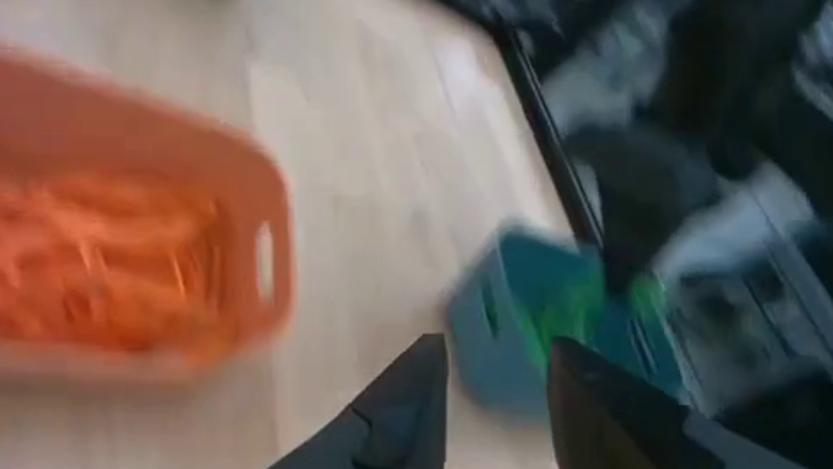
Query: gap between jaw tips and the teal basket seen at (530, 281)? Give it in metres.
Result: 0.285
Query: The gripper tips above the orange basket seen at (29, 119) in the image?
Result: no
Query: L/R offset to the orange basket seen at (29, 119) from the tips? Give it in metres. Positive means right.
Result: -0.162
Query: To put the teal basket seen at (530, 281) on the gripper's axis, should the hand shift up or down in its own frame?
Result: down
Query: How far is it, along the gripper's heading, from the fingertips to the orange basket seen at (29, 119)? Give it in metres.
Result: 0.119
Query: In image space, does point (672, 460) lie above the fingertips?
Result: no
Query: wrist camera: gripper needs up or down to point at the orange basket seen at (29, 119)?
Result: up
